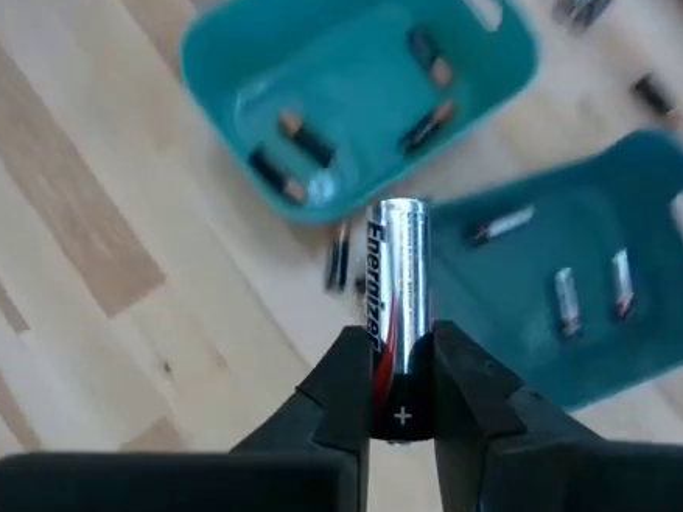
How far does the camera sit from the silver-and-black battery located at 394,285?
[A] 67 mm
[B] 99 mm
B
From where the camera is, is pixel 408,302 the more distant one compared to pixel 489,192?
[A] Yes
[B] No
B
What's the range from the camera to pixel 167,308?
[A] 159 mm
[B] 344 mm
B
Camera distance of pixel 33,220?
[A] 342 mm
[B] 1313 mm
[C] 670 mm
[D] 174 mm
A
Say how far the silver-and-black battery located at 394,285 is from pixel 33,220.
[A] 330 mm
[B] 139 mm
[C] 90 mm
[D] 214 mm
A
